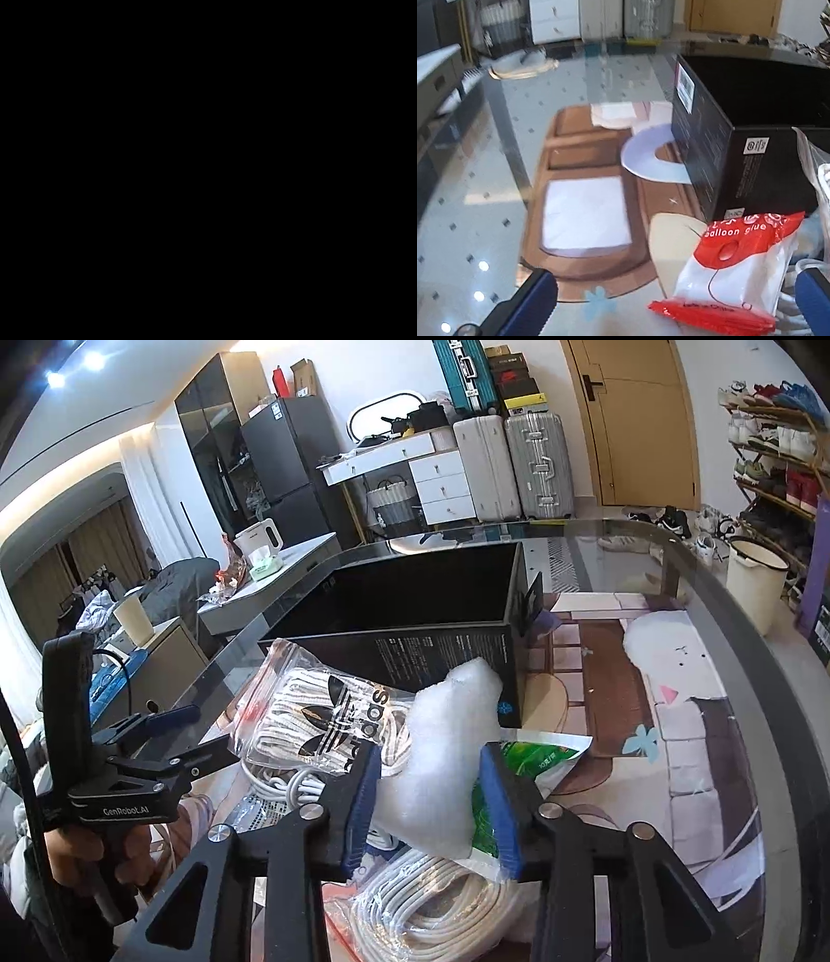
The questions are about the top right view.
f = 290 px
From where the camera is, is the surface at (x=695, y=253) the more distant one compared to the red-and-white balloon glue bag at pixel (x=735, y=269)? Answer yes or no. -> Yes.
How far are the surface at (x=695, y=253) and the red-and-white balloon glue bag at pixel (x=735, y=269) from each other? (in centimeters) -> Best guess: 2.5 cm.
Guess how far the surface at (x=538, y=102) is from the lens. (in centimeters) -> I'd say 33.3 cm.
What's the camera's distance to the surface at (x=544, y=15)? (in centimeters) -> It's about 173.1 cm away.
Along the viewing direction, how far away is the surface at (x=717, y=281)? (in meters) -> Close to 0.105 m.
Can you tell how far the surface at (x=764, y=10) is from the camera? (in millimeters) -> It's 2140 mm away.
